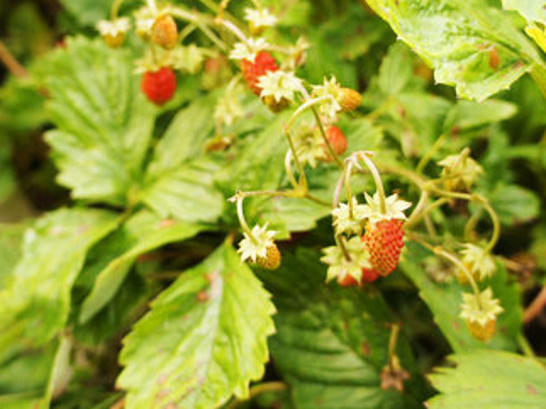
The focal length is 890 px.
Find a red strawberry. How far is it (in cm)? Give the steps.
Pixel: (384, 245)
Opposite edges: (382, 275), (387, 219)
Apparent size = √((387 − 382)² + (275 − 219)²) = 56 px
Real size ≈ 1.2 cm
Depth = focal length × real size ÷ apparent size = 890 × 1.2 ÷ 56 = 19.1 cm
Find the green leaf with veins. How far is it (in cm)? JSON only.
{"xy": [453, 33], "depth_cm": 21.4}
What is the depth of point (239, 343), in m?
0.22
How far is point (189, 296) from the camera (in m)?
0.23
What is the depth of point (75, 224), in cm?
25.6
